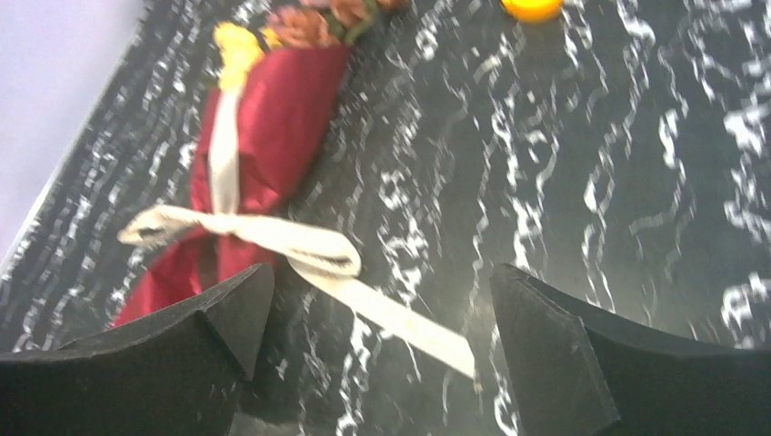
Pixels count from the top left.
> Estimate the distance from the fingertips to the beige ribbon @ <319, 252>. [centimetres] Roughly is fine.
23 centimetres
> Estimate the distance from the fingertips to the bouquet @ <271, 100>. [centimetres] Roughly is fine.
28 centimetres
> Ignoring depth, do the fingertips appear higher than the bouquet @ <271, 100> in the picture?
no
